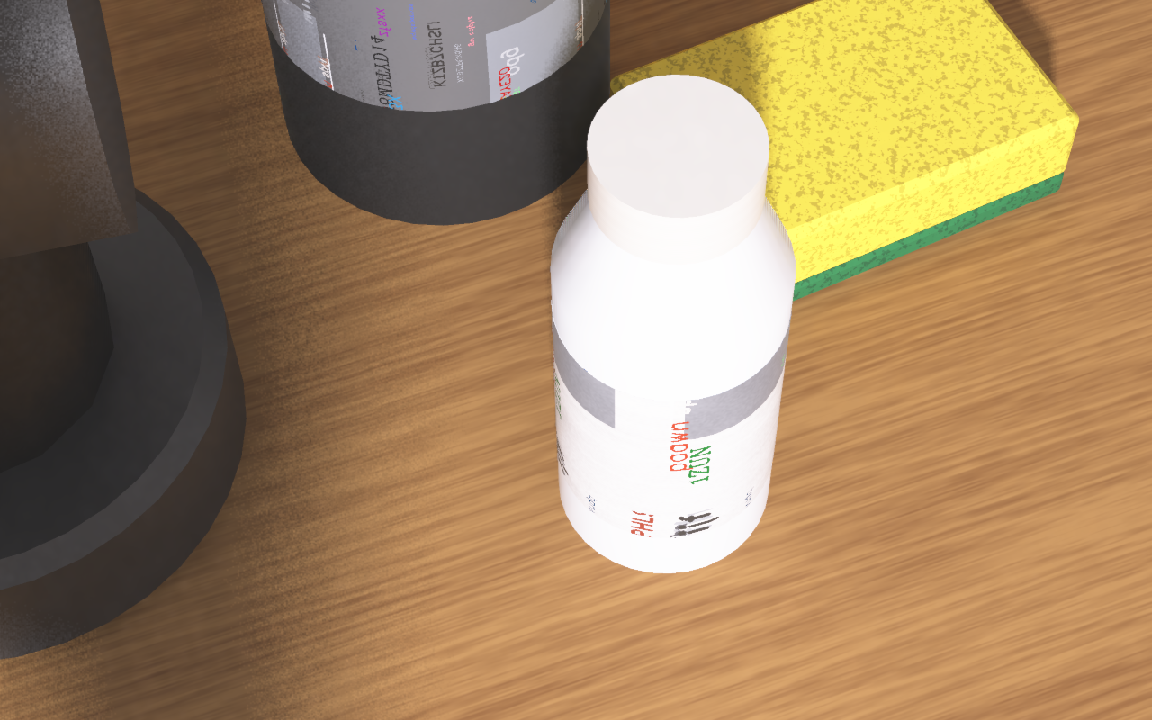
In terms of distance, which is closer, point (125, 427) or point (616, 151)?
point (616, 151)

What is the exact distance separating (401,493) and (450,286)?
5.3 cm

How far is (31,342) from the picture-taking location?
0.394 m

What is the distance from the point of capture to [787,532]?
1.462 ft

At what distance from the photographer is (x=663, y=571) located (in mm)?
440

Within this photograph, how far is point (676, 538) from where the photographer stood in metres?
0.429

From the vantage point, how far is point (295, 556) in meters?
0.444

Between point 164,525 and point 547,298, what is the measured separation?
0.102m

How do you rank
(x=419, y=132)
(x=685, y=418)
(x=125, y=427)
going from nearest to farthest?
(x=685, y=418)
(x=125, y=427)
(x=419, y=132)

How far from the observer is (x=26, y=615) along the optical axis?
0.416m

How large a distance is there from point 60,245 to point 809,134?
0.179 m

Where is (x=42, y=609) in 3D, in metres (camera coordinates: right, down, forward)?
(-0.102, 0.048, 0.417)

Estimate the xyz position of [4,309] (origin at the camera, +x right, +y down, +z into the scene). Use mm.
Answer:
(-100, -9, 381)

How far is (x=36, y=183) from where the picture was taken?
1.096 feet

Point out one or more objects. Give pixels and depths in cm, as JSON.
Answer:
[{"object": "bottle", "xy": [670, 328], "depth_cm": 37.2}]

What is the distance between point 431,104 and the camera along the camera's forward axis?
17.84 inches

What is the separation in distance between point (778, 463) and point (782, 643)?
0.041 m
